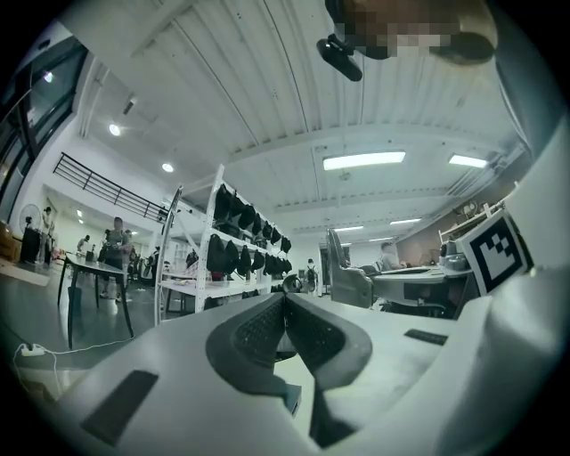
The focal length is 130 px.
Question: If you stretched a string from pixel x=183, y=119 straight to pixel x=258, y=264, how long would it be?
a) 3.04 meters b) 2.10 meters
Answer: b)

Question: For pixel x=329, y=132 and pixel x=253, y=154, whose distance to the camera is larger?
a) pixel x=253, y=154 b) pixel x=329, y=132
Answer: a)

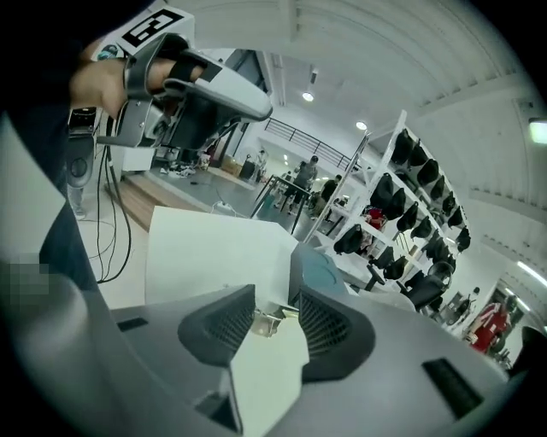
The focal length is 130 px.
Question: If you stretched a string from pixel x=366, y=182 straight to pixel x=346, y=228, how long would it be?
a) 0.76 meters b) 0.39 meters c) 0.10 meters d) 0.19 meters
Answer: b)

Question: For pixel x=166, y=159 and pixel x=346, y=228, whose distance to the camera is larger?
a) pixel x=346, y=228 b) pixel x=166, y=159
Answer: b)

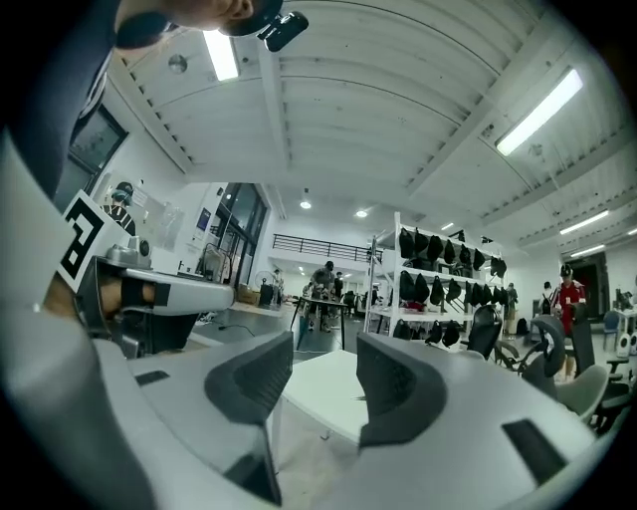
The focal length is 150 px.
Question: If you stretched a string from pixel x=376, y=239 straight to pixel x=367, y=321, how long would it be?
a) 0.61 meters b) 1.04 meters
Answer: b)

Question: For pixel x=376, y=239 and pixel x=455, y=259, whose distance to the camera is larger?
a) pixel x=376, y=239 b) pixel x=455, y=259
Answer: a)

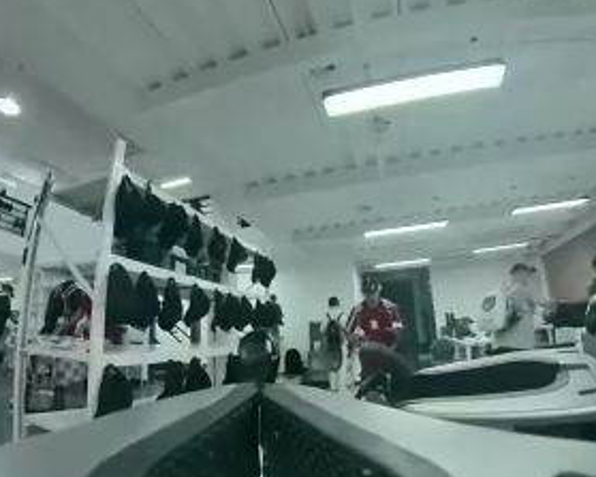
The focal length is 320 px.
Question: If you stretched a string from pixel x=460, y=56 straight to pixel x=338, y=155, how long would it be?
a) 3.29 meters b) 6.62 meters c) 13.34 meters d) 1.63 meters
Answer: d)

Question: For pixel x=310, y=1 and pixel x=366, y=251, whose distance to the camera is larger?
a) pixel x=310, y=1 b) pixel x=366, y=251
Answer: b)

